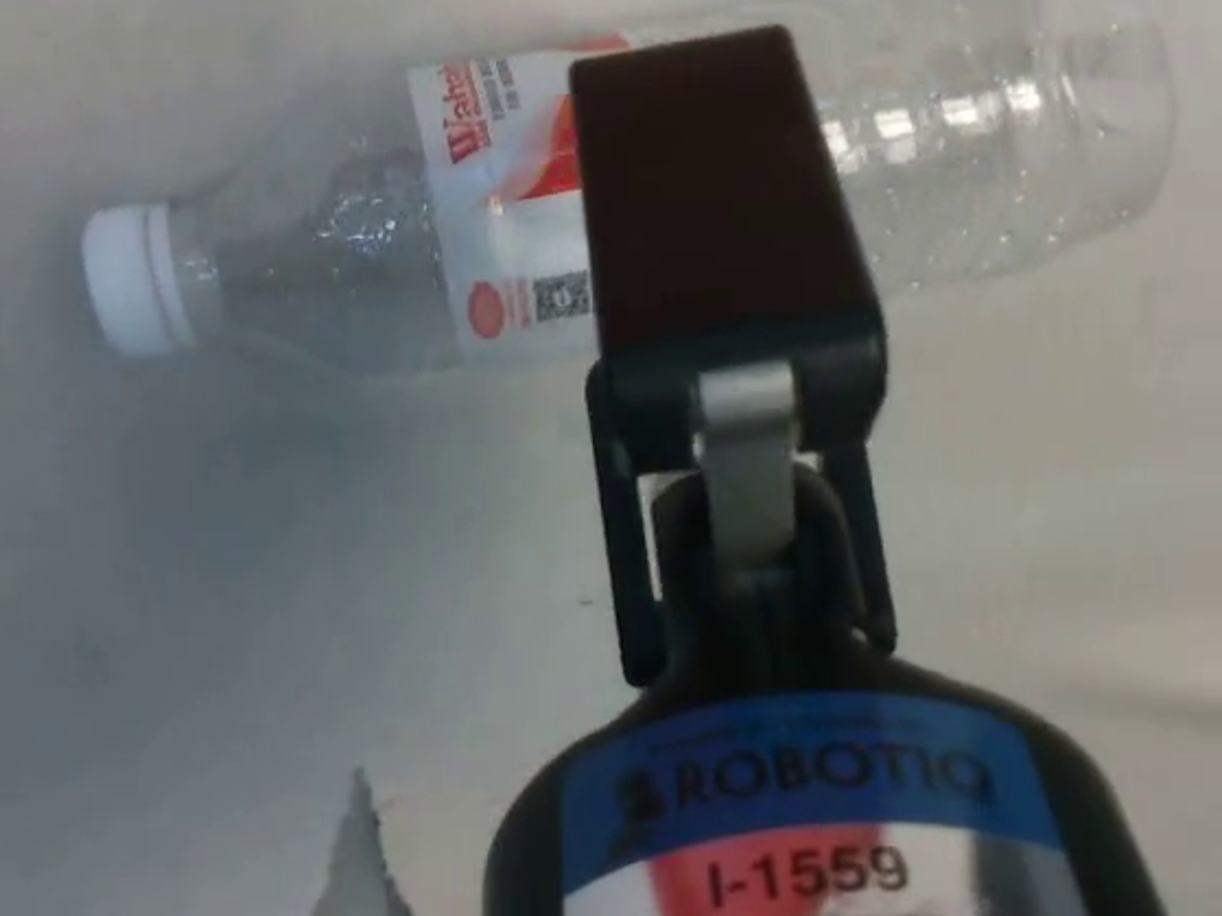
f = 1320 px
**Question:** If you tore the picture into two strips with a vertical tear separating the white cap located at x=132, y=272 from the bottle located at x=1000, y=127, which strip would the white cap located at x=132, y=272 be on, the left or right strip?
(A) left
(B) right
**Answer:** A

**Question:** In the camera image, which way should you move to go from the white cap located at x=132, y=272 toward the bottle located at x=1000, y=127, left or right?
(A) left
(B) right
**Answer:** B

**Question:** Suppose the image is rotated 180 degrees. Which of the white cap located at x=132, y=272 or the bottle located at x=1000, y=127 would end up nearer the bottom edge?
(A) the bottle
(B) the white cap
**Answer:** A

